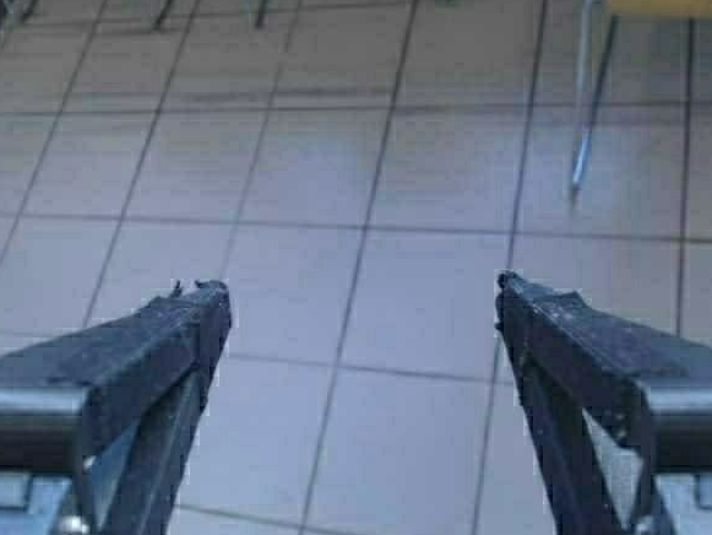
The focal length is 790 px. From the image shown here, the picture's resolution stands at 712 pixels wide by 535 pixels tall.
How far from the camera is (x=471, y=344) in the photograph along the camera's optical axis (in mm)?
1330

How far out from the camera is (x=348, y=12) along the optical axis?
166.1 cm

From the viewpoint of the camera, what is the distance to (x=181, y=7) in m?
1.82

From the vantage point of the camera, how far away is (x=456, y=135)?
1.49 meters

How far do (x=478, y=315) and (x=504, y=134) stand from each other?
0.36 metres

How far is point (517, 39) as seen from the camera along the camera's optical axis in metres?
1.51

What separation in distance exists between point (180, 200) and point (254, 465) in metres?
0.57

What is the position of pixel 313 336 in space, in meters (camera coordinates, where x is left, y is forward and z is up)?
(0.077, 1.441, -0.126)

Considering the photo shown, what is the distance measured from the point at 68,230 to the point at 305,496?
781 millimetres

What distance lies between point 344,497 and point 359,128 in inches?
27.79

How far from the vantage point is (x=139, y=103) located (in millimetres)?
1754

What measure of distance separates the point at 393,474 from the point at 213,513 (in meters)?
0.33

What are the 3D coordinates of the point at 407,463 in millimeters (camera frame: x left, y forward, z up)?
(-84, 1285, -318)

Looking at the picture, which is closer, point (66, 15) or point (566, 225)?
point (566, 225)

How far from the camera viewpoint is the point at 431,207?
4.791 feet

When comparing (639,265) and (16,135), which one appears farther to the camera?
(16,135)

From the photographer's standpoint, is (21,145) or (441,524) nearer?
(441,524)

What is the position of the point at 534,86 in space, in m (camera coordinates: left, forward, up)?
(-0.336, 1.459, 0.340)

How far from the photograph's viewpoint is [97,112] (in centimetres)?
177.6

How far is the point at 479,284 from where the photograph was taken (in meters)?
1.38

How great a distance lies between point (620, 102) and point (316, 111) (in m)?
0.60
